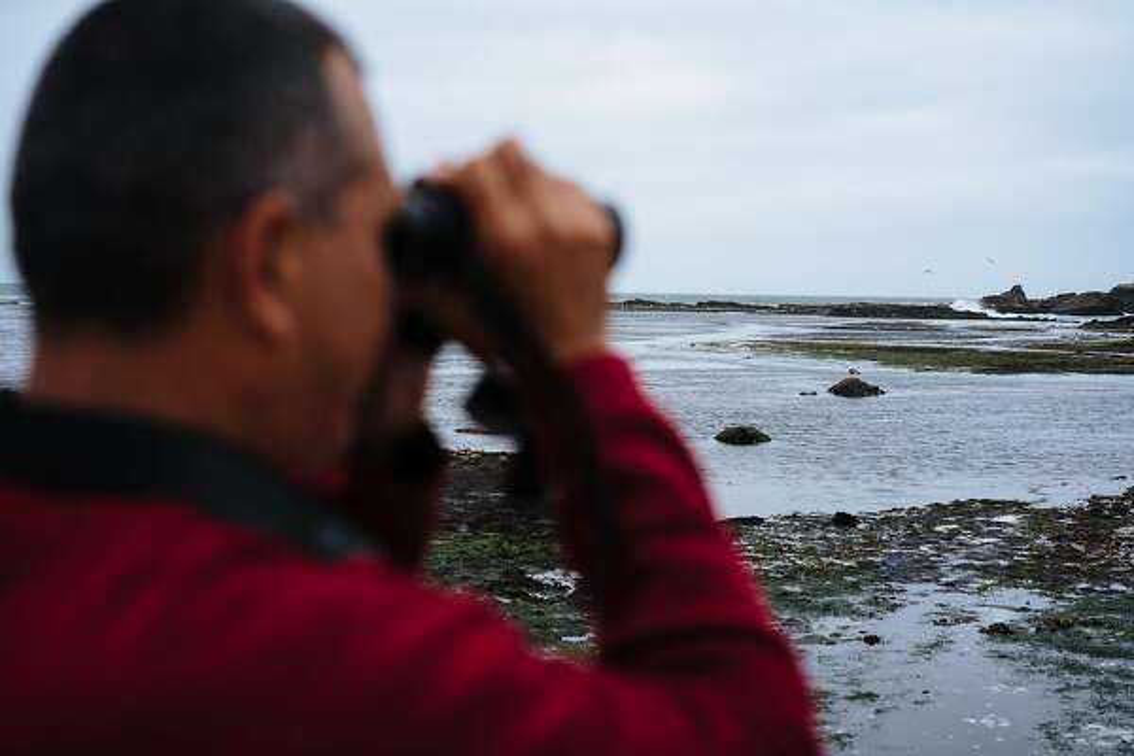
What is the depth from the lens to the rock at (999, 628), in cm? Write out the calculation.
Opposite edges: (980, 630), (1013, 630)
Actual size parallel to the image plane ~ 30.5 cm
Size in the image = 1013 - 980 = 33 px
Focal length ~ 1110 px
Depth = focal length * actual size / size in the image = 1110 * 30.5 / 33 = 1025.9 cm
